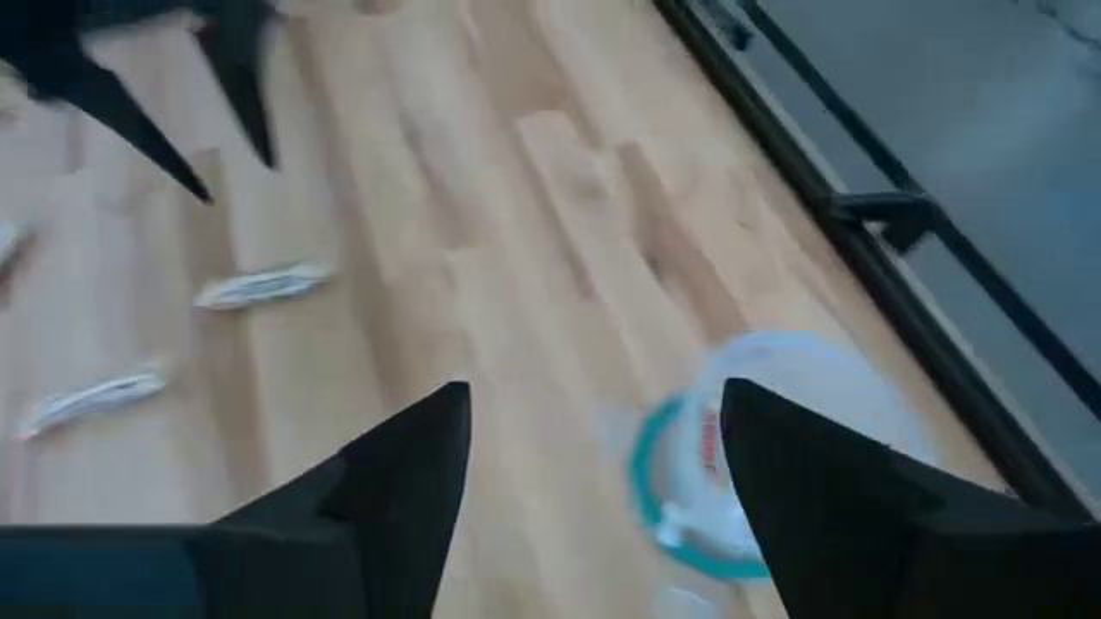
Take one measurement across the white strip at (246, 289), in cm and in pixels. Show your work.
Actual span ≈ 8.4 cm
Edge pixels: (194, 301), (331, 272)
Span in the image = √((331 − 194)² + (301 − 272)²) = 140 px
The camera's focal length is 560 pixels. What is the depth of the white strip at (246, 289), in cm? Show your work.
Depth = focal length × actual span / span in the image = 560 × 8.4 / 140 = 33.6 cm
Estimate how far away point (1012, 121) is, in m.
1.763
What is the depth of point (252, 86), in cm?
26.9
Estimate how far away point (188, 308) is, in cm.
34.6
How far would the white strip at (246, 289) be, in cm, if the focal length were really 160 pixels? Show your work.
Depth = focal length × actual span / span in the image = 160 × 8.4 / 140 = 9.6 cm
